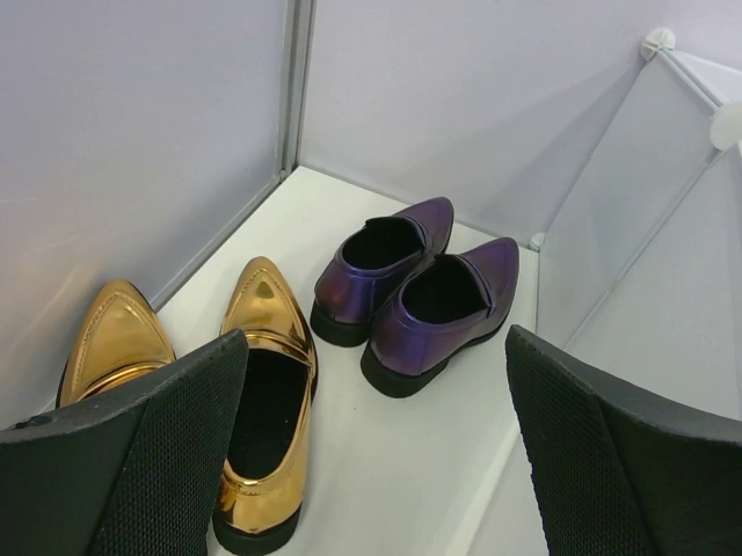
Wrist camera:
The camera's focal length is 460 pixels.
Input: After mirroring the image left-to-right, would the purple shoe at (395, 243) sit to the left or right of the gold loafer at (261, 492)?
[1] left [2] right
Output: [1] left
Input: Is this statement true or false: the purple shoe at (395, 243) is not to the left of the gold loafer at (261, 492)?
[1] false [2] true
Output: [2] true
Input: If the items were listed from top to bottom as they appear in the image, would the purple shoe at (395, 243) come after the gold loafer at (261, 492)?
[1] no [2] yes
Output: [1] no
